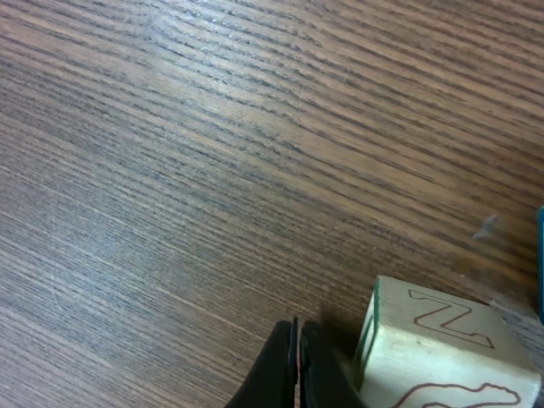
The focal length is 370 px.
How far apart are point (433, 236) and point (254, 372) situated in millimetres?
56

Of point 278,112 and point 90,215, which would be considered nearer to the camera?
point 278,112

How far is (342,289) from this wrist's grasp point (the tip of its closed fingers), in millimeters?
18

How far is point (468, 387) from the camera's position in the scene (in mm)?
68

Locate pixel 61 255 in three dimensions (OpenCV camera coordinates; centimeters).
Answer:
(-6.9, 1.7, 12.6)

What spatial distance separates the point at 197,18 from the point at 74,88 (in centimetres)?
4.5

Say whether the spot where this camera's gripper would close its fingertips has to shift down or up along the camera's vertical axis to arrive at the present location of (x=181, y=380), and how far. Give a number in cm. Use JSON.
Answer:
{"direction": "down", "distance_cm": 2.2}

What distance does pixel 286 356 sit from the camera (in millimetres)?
72

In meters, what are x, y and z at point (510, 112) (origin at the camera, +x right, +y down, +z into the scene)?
(0.056, -0.022, 0.083)

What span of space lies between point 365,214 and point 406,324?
0.104ft

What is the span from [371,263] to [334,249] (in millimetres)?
10

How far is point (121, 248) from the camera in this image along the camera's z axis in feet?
0.390

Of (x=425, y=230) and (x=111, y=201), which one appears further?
(x=111, y=201)

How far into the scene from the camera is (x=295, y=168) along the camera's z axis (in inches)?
3.91

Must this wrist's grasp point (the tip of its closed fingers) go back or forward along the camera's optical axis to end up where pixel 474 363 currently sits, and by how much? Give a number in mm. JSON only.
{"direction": "back", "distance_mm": 28}

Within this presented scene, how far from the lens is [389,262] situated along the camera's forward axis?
9.6 cm

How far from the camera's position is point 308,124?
9.6 cm

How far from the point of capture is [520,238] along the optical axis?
0.282 ft

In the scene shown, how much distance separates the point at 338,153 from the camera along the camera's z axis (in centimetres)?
9.5

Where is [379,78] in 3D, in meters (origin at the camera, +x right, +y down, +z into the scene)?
(0.027, -0.031, 0.090)

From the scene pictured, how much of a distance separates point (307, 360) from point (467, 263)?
0.163 feet

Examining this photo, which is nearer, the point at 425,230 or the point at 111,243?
the point at 425,230

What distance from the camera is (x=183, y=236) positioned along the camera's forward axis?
11.2cm

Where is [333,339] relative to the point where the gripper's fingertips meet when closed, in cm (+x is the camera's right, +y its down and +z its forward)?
(1.1, 0.4, 0.9)
